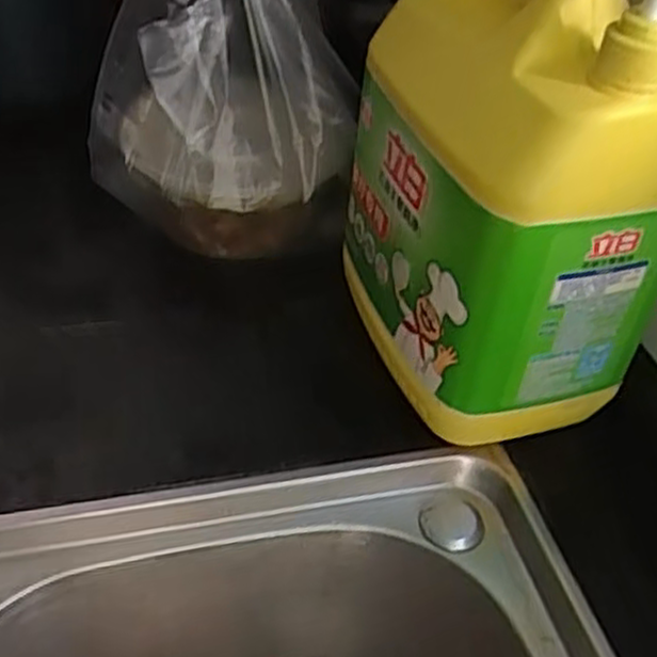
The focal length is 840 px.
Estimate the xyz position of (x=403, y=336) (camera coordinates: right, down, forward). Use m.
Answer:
(0.046, 0.005, 0.507)

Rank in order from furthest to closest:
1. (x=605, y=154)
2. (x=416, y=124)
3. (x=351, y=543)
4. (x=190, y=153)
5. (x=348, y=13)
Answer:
(x=348, y=13) → (x=190, y=153) → (x=351, y=543) → (x=416, y=124) → (x=605, y=154)

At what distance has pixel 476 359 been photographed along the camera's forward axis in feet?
1.508

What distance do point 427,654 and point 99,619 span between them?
0.210 meters

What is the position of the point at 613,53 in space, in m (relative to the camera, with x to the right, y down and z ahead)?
(0.128, -0.123, 0.372)

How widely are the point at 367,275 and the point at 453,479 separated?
14.1 centimetres

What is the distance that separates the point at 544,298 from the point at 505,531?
0.503ft

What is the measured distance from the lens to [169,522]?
481 millimetres

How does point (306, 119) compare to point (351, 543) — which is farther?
point (306, 119)

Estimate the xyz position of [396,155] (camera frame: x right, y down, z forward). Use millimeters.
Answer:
(39, -99, 476)

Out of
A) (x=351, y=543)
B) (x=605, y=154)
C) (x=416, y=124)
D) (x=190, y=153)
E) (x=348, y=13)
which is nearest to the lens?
(x=605, y=154)

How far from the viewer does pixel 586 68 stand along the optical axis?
40.1 cm

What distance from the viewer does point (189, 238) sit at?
618 millimetres

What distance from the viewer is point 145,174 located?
58.7cm

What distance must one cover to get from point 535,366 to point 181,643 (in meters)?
0.284

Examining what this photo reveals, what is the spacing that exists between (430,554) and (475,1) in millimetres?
311

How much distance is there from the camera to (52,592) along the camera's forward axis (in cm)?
45.7

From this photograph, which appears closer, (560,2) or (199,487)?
(560,2)

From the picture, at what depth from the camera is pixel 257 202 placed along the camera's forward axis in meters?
0.579

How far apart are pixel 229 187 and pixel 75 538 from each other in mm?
250

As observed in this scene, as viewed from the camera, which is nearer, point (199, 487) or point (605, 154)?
point (605, 154)

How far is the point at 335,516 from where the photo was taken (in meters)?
0.500

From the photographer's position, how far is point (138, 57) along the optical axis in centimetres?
56.6
